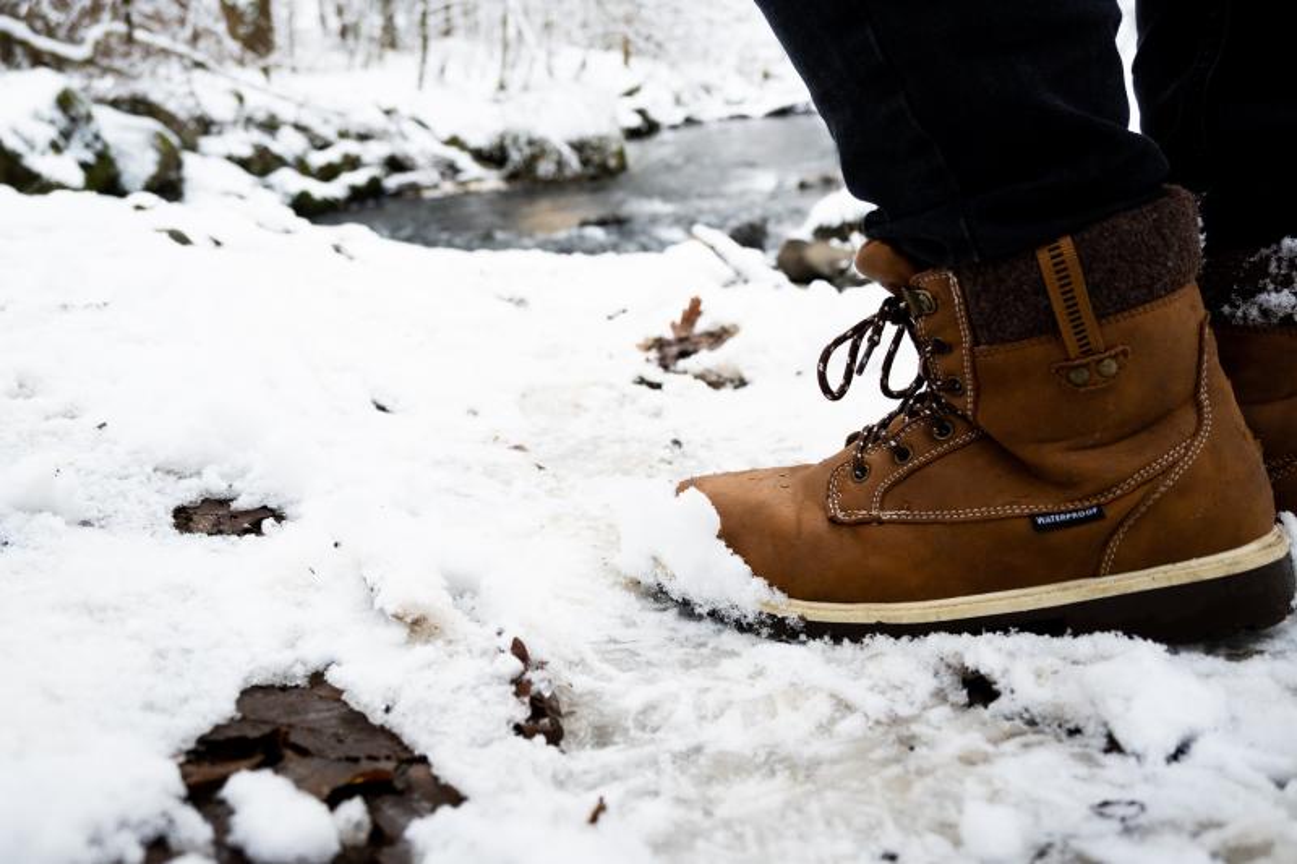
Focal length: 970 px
How wide does the hand have to open to take the laced boot lace knot?
[1] 13.2 cm [2] 7.2 cm
-> 2
What does the clump of snow on boot measure lengthwise?
[1] 15.6 cm [2] 9.1 cm
-> 2
Estimate the distance between the camera and the clump of snow on boot.
[1] 104.1 cm [2] 48.5 cm [3] 223.5 cm [4] 22.6 cm
-> 2
